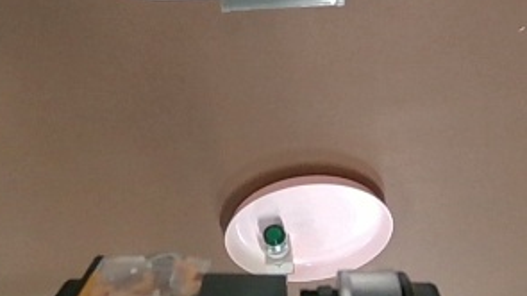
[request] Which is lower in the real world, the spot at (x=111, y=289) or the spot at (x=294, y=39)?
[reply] spot at (x=294, y=39)
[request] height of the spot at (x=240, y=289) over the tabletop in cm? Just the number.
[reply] 37.3
